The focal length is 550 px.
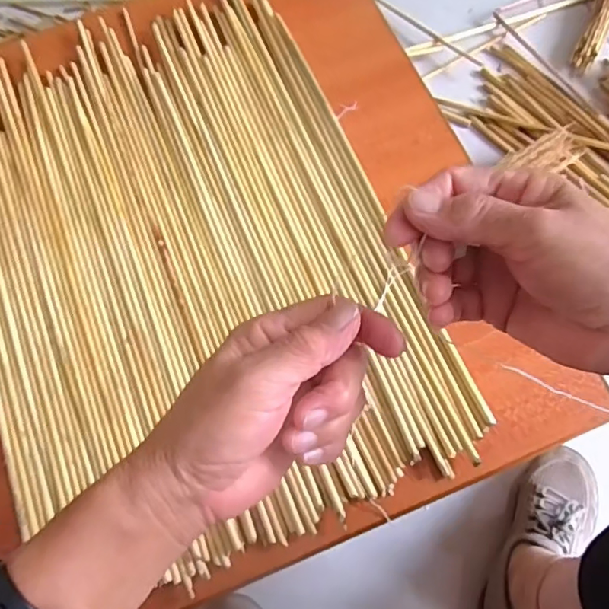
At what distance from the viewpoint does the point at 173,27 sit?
2.325 feet

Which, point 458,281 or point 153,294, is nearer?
point 458,281

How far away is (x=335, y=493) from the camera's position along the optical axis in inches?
18.41

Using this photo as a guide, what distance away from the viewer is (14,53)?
2.409 ft

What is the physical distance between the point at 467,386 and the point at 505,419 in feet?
0.16

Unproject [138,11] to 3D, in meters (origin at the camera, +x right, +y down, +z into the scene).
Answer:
(-0.204, -0.363, 0.734)

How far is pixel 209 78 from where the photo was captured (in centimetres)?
67.3

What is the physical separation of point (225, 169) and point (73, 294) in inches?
8.18

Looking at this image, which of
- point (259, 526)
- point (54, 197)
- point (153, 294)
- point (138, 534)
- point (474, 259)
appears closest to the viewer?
point (138, 534)

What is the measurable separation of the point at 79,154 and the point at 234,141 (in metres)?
0.18

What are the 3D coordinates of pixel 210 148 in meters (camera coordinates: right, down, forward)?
(-0.103, -0.172, 0.637)

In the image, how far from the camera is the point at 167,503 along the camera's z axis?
0.25 meters

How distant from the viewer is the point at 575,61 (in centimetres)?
91.4

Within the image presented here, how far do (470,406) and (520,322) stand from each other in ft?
0.75

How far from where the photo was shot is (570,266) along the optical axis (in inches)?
8.67

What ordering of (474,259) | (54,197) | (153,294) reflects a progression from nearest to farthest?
(474,259) < (153,294) < (54,197)

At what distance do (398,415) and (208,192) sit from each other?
315mm

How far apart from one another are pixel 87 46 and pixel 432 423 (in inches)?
24.12

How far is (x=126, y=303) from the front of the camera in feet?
1.89

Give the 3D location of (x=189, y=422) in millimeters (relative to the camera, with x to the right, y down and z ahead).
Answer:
(-52, 54, 252)

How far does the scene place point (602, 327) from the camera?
22.6 centimetres

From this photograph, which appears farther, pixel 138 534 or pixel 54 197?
pixel 54 197

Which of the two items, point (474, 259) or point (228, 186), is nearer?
point (474, 259)
